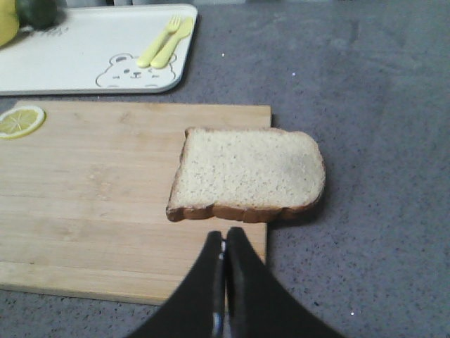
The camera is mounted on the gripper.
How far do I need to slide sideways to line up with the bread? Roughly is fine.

18 mm right.

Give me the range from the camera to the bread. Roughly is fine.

Roughly 313 mm.

